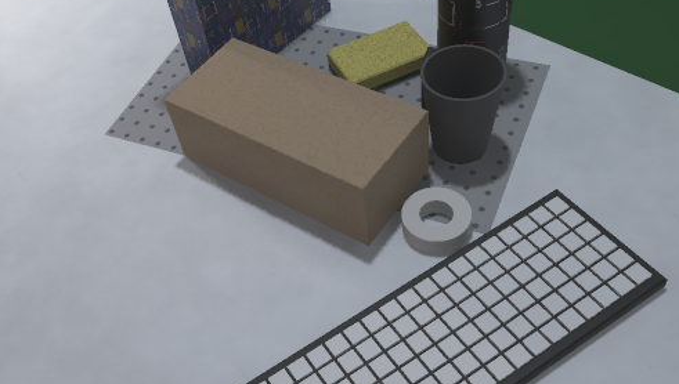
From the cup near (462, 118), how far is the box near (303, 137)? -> 6.0 in
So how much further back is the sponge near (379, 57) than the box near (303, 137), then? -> 6.1 in
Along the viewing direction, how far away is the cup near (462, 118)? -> 28.0 in
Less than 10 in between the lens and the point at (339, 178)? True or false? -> false
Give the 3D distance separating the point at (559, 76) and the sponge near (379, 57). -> 7.9 in
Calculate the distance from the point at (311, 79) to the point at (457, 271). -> 9.5 in
